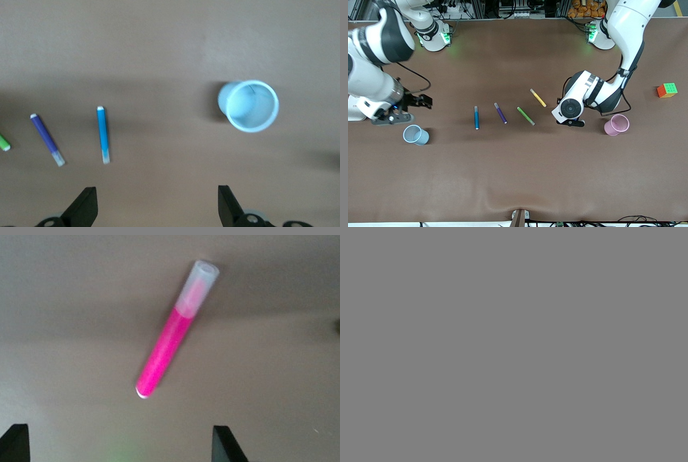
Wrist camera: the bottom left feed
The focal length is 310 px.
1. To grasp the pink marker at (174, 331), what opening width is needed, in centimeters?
1.6 centimeters
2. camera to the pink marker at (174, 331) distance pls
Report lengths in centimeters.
21.9 centimeters
